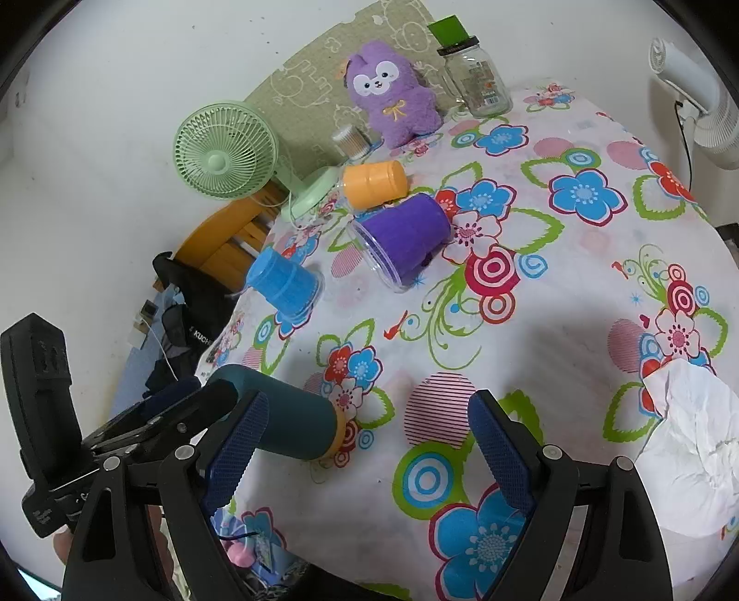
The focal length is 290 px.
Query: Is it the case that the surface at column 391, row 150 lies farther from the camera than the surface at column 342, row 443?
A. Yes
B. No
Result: A
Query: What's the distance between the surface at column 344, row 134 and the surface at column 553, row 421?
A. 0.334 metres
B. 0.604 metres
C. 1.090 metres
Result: B
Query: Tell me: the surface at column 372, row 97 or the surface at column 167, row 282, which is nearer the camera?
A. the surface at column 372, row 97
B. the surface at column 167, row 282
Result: A
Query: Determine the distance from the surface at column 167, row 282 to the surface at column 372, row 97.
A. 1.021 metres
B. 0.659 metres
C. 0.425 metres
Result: A
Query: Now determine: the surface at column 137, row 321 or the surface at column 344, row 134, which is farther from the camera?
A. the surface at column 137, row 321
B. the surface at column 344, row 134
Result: A
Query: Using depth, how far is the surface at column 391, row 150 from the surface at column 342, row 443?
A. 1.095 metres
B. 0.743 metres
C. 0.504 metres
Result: C
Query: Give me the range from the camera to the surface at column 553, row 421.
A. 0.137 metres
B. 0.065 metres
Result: A
